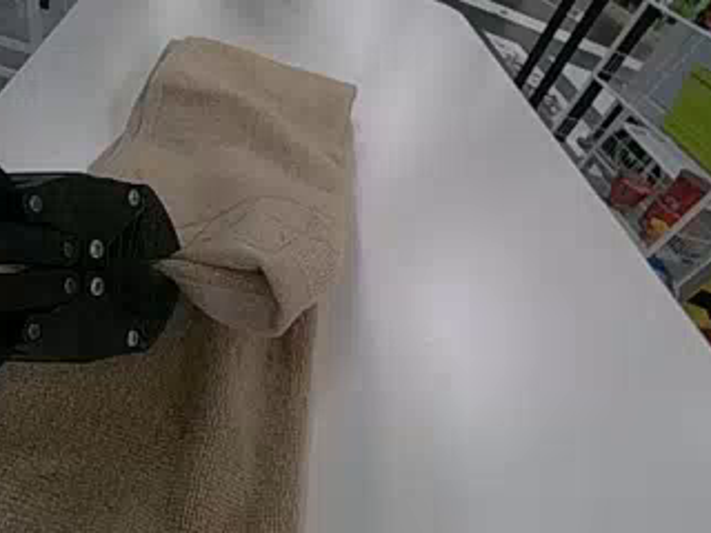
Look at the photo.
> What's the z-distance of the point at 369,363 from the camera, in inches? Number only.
11.4
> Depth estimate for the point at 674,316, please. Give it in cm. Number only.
45.5
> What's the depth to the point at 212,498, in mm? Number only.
201
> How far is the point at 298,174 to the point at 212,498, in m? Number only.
0.223
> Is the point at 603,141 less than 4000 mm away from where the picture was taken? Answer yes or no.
yes
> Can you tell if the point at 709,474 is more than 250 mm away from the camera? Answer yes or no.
yes
